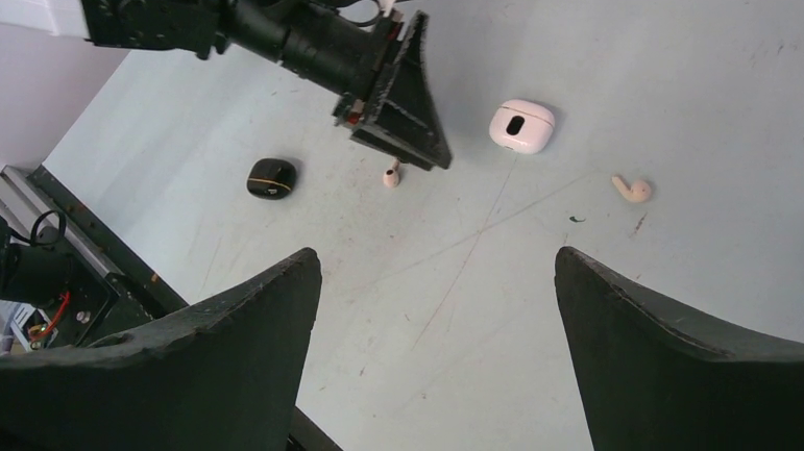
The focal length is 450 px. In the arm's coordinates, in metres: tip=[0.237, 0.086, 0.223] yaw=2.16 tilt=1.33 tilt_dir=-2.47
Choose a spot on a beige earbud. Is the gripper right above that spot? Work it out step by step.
Beige earbud: at (637, 193)
Where the gripper would land: (538, 340)
Gap right in the image ≈ 0.087 m
Gap up in the image ≈ 0.104 m
Image right, in the arm's axes = (cos(yaw), sin(yaw)) = (cos(2.16), sin(2.16)) = (-0.556, 0.831)
Image up, in the arm's axes = (-sin(yaw), cos(yaw)) = (-0.831, -0.556)
Move = gap right * image right + gap up * image up = 0.087 * (-0.556, 0.831) + 0.104 * (-0.831, -0.556) = (-0.135, 0.014) m
Goal = tip + move = (0.237, 0.086) + (-0.135, 0.014) = (0.102, 0.100) m
Distance to move = sqrt((-0.135)^2 + 0.014^2) = 0.136 m
Lined up (within 0.02 m)? 0.136 >= 0.02, so no
